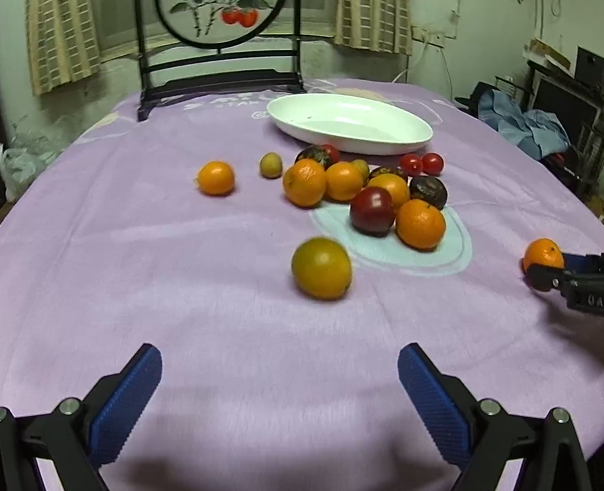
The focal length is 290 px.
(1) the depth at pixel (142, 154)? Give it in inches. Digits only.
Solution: 13.8
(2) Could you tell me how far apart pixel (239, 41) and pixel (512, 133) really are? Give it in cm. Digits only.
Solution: 108.3
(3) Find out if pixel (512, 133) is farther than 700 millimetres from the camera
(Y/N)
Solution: Y
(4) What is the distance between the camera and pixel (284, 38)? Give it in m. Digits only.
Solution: 1.018
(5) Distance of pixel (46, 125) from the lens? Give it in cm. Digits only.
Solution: 91.5
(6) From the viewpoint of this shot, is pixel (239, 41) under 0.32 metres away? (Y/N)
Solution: N
